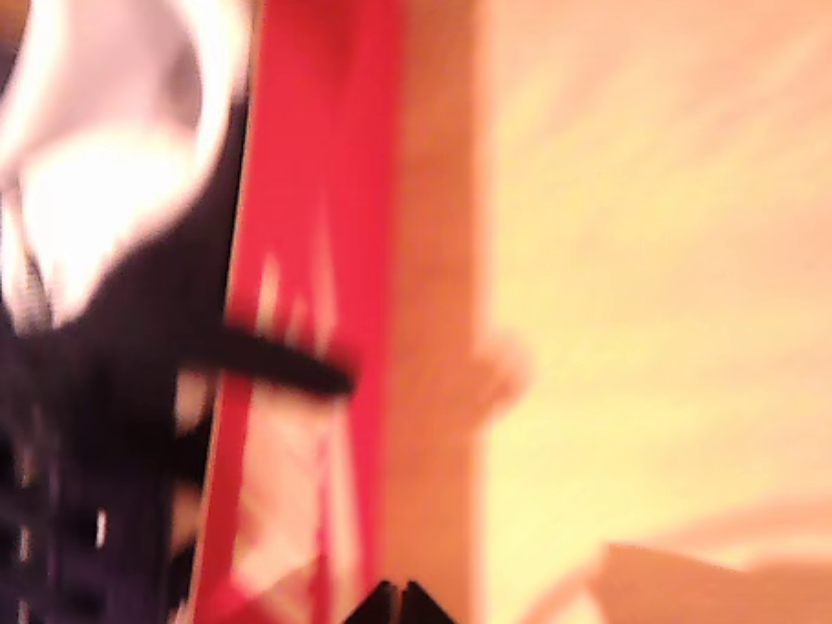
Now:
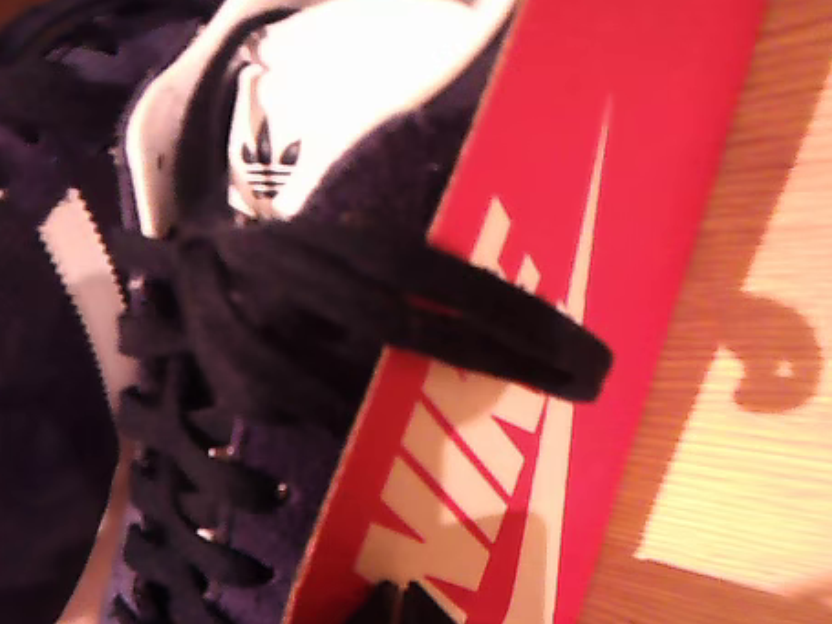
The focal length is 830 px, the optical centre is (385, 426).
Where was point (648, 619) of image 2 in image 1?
out of view
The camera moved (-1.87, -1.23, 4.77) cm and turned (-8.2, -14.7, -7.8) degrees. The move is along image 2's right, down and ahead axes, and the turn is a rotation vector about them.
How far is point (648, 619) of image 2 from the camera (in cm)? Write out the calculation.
In image 1: out of view, so can't triangulate
Depth ≈ 17.7 cm
